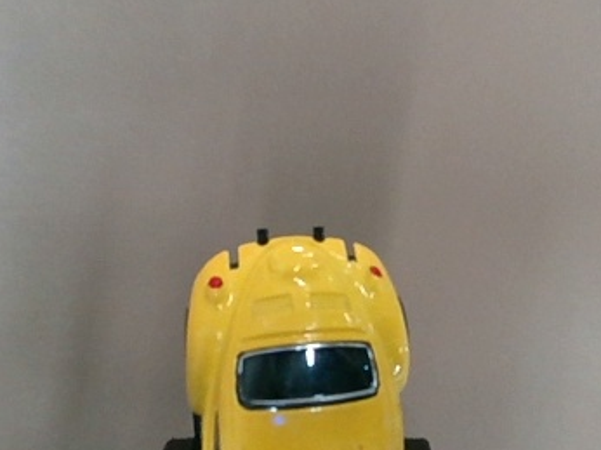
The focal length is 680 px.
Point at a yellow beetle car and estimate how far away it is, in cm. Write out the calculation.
Location: (296, 325)
Endpoints: (200, 429), (402, 429)
Apparent size = 402 - 200 = 202 px
Actual size ≈ 3.8 cm
Distance = focal length × actual size / apparent size = 680 × 3.8 / 202 = 12.8 cm
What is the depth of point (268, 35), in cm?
23.5
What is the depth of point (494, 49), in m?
0.275
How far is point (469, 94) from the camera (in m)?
0.272
